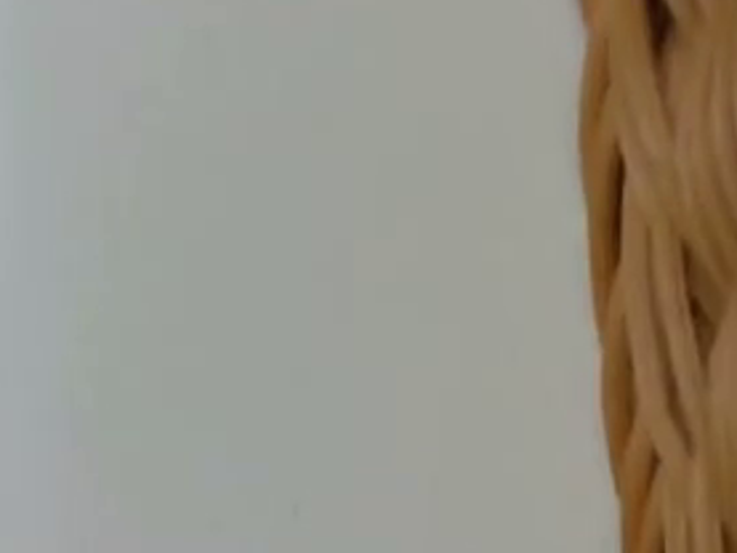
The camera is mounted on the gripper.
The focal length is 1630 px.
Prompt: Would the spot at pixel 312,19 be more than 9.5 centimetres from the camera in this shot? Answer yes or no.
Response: Yes

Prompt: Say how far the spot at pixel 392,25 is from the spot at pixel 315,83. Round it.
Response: 1 centimetre

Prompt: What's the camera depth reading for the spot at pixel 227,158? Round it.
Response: 16 centimetres

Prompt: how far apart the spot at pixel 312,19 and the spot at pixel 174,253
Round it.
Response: 3 centimetres

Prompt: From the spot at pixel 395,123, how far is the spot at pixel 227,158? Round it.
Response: 2 centimetres

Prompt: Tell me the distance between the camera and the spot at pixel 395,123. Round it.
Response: 17 centimetres

